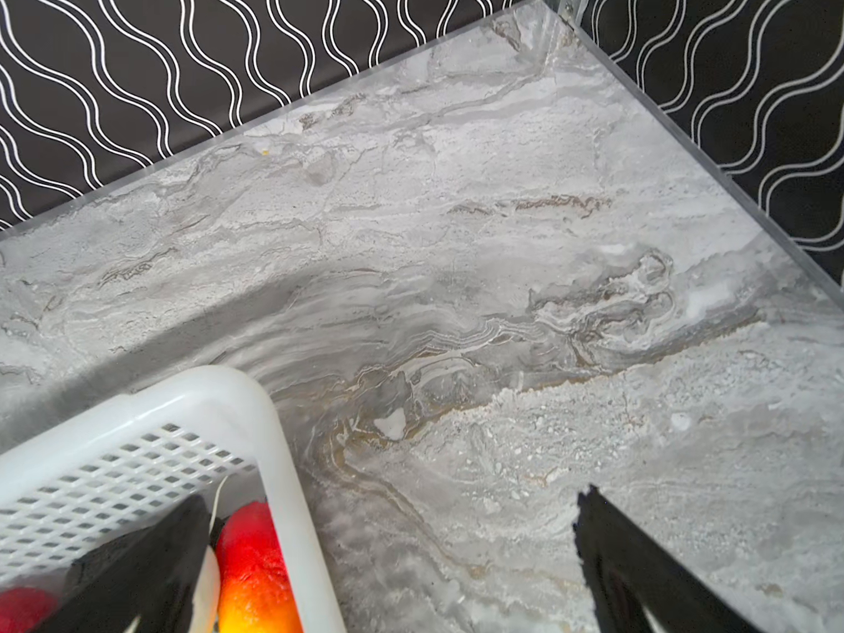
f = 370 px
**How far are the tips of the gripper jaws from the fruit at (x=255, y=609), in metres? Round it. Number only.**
0.13

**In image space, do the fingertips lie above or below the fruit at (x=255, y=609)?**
above

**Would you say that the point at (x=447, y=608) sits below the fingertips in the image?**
yes

